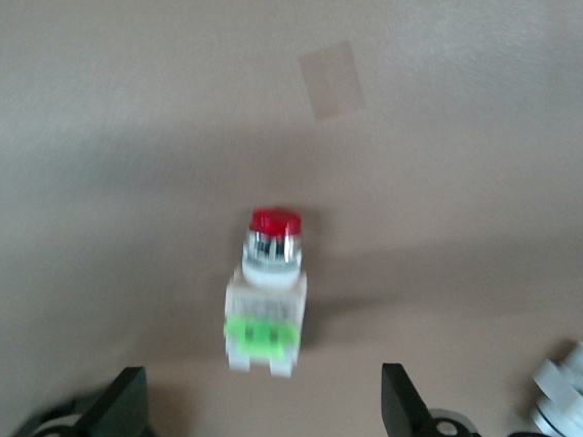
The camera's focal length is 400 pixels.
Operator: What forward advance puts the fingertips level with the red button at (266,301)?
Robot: That'd be 3.0 centimetres.
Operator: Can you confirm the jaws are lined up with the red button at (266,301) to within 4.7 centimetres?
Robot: yep
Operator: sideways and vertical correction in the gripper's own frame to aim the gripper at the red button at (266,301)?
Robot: The gripper should go 0.2 centimetres to the left and 2.3 centimetres up.
